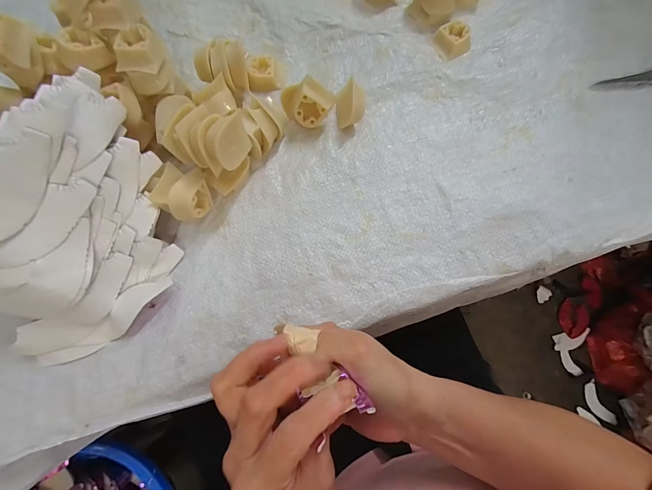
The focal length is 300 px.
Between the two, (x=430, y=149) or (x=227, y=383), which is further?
(x=430, y=149)

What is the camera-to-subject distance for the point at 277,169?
0.32m

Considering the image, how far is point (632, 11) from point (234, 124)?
486mm

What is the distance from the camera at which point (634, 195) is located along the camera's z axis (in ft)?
0.99

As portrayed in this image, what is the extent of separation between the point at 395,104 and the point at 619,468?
1.159 ft

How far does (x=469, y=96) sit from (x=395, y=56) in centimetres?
9.6

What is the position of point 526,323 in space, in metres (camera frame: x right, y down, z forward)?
(0.634, 0.248, 0.946)

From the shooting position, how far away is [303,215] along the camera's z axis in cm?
30.4

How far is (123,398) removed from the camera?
0.854ft

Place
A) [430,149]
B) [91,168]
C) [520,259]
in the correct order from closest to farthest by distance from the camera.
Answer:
[91,168] < [520,259] < [430,149]

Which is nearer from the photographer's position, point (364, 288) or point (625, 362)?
point (364, 288)

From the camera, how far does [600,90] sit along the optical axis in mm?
330

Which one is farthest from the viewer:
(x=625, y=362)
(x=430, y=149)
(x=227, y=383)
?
(x=625, y=362)

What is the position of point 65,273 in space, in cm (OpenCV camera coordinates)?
(-20.6, 2.3, 23.6)

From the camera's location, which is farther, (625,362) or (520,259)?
(625,362)

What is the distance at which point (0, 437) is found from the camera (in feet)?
0.82

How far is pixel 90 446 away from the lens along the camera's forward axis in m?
0.32

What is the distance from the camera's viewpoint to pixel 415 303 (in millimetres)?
279

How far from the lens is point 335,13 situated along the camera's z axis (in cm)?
35.9

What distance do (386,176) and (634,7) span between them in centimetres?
37.2

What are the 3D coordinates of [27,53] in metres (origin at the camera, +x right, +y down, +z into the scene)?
(-0.256, -0.165, 0.257)

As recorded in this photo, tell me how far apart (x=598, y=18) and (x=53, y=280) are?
0.62 m

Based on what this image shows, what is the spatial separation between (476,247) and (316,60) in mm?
277
